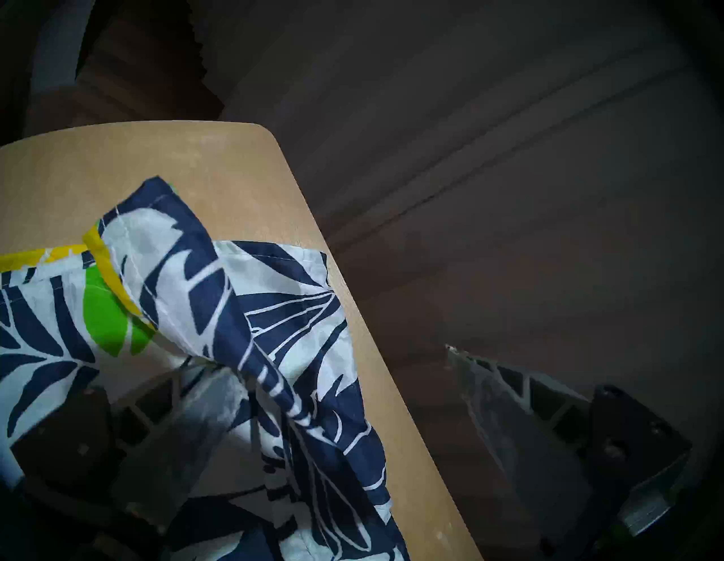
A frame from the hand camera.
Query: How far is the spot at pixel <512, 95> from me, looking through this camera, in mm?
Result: Approximately 540 millimetres.
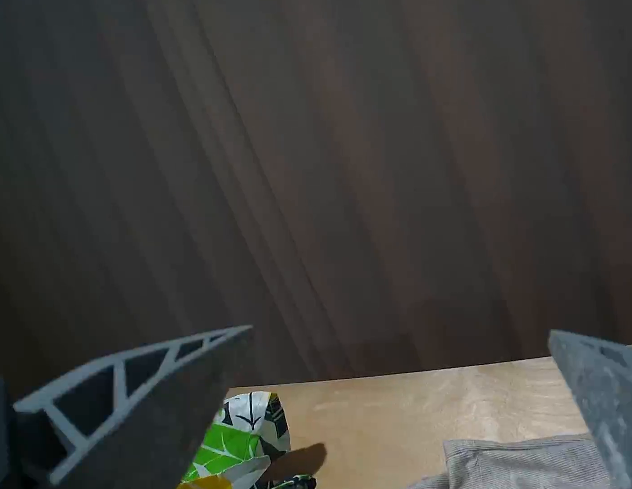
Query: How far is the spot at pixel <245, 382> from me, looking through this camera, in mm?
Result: Approximately 1511 millimetres.
